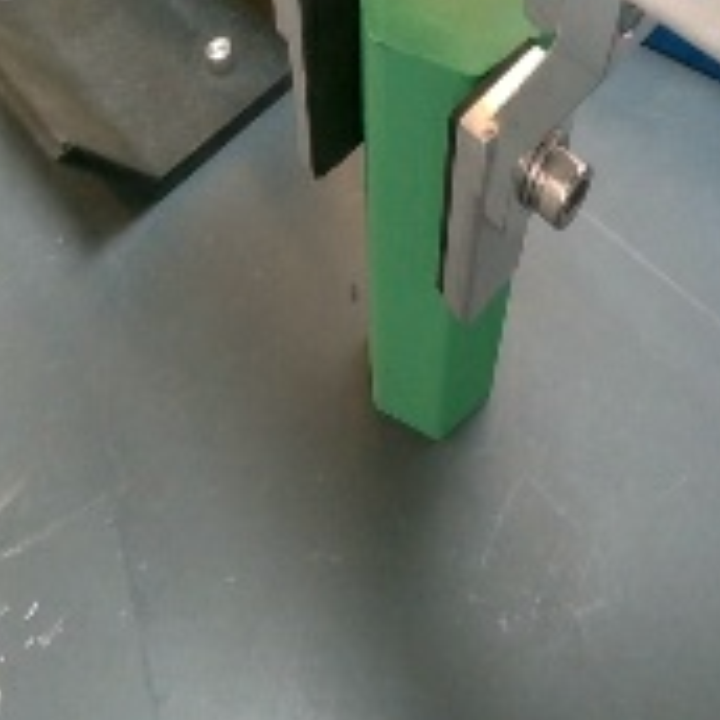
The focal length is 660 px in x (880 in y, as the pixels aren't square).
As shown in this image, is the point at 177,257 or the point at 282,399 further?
the point at 177,257

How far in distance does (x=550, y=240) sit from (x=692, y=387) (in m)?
0.058

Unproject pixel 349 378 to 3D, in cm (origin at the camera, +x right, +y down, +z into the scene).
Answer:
(-0.3, 0.4, 20.4)

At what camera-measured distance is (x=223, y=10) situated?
0.897 ft

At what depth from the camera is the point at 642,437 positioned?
0.191 meters

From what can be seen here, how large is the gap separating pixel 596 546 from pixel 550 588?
0.054 feet

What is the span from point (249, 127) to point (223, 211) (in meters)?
0.033

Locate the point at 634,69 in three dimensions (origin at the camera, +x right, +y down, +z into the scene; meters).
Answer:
(0.112, -0.089, 0.260)

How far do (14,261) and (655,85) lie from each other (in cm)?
24.7

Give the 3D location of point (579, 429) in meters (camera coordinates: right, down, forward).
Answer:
(0.065, 0.015, 0.193)

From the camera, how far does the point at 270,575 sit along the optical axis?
0.179 metres

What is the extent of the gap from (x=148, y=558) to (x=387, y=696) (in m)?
0.071

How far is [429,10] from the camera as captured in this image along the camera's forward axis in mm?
128

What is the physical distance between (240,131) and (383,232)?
0.115m

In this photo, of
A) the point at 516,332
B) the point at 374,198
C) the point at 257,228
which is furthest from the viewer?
the point at 257,228

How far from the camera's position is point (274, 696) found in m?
0.166

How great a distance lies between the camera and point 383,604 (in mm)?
175

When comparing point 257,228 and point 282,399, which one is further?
point 257,228

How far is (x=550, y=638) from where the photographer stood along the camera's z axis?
169 mm

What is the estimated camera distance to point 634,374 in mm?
200

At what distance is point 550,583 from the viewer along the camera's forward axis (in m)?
0.175

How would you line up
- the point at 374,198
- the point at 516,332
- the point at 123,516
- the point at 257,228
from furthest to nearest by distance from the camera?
1. the point at 257,228
2. the point at 516,332
3. the point at 123,516
4. the point at 374,198

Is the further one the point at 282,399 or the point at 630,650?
the point at 282,399
